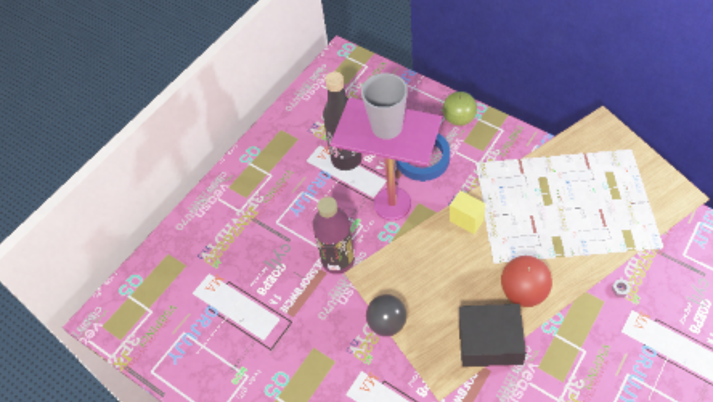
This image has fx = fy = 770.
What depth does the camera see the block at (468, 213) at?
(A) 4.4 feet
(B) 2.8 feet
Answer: A
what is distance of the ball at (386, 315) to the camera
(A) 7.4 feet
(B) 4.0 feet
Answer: B
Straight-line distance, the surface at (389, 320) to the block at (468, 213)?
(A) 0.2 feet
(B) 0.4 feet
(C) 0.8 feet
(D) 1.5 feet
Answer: C
